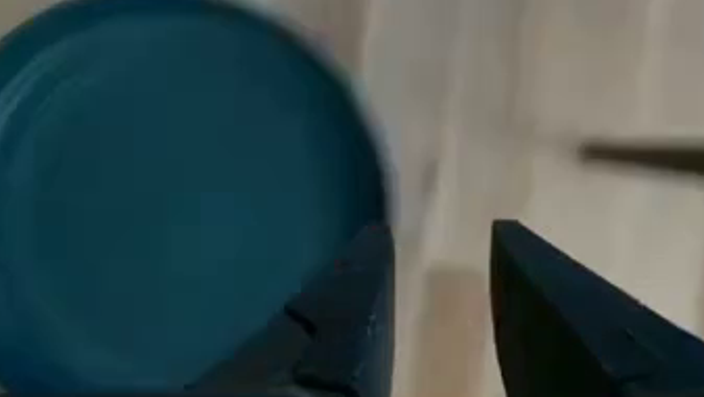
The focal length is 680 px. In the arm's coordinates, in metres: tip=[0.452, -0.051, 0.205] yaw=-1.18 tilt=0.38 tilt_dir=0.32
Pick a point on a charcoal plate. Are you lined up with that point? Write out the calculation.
Charcoal plate: at (151, 184)
Going straight down, the gripper lands at: (394, 186)
Offset right in the image ≈ -0.110 m
Offset up in the image ≈ -0.001 m
Image right, in the arm's axes = (cos(yaw), sin(yaw)) = (cos(-1.18), sin(-1.18)) = (0.381, -0.925)
Image up, in the arm's axes = (-sin(yaw), cos(yaw)) = (0.925, 0.381)
Move = offset right × image right + offset up × image up = -0.110 × (0.381, -0.925) + (-0.001) × (0.925, 0.381) = (-0.043, 0.101) m
New position = tip + move = (0.452, -0.051) + (-0.043, 0.101) = (0.409, 0.050) m
Length of the move = √((-0.043)² + 0.101²) = 0.110 m
Lined up (within 0.02 m)? 0.110 ≥ 0.02, so no
